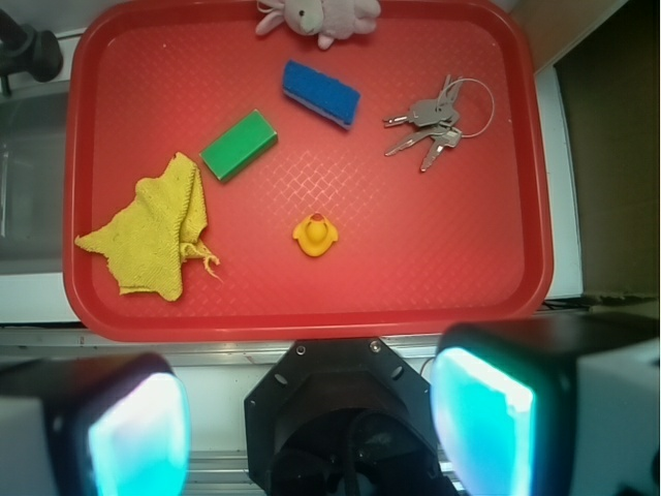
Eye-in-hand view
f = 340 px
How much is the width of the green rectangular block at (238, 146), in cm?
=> The green rectangular block at (238, 146) is approximately 3.1 cm in width.
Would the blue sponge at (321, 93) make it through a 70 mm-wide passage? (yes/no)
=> yes
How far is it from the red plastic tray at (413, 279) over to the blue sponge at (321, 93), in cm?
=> The blue sponge at (321, 93) lies at a distance from the red plastic tray at (413, 279) of about 16.9 cm.
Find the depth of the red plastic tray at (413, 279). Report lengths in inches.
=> Along the camera's viewing axis, the red plastic tray at (413, 279) is 11.0 in out.
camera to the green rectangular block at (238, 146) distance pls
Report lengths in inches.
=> The green rectangular block at (238, 146) has a depth from the camera of 10.5 in.
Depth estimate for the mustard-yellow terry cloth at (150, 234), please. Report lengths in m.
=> Relative to the camera, the mustard-yellow terry cloth at (150, 234) sits at a depth of 0.255 m.
